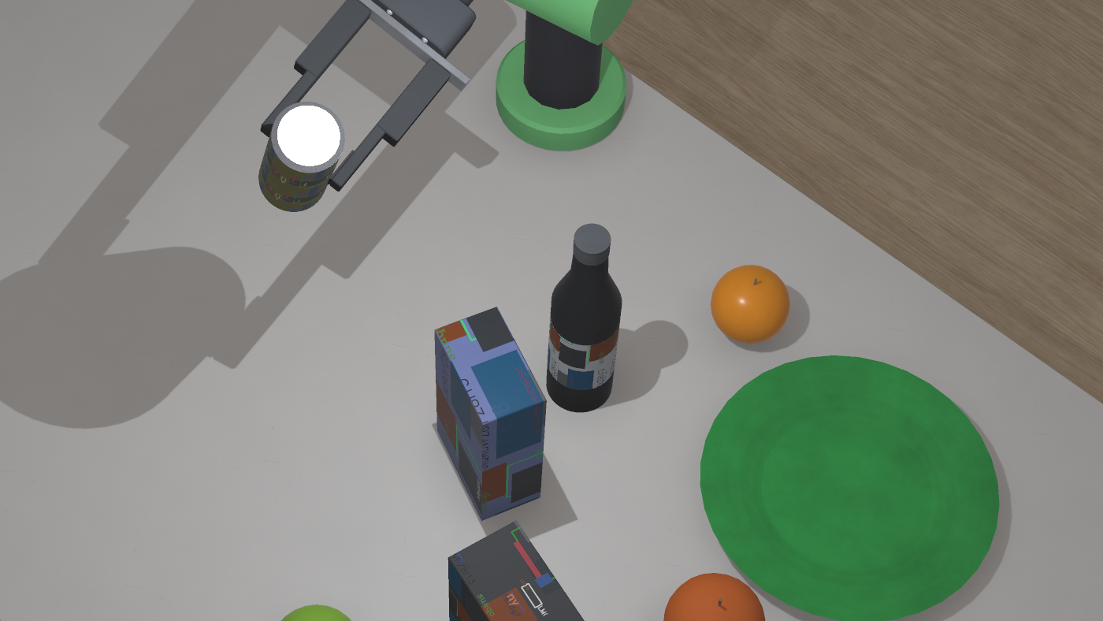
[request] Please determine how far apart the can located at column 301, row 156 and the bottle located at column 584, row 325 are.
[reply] 0.34 m
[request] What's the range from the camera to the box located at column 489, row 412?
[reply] 1.59 m
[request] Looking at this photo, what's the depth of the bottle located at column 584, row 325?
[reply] 1.67 m
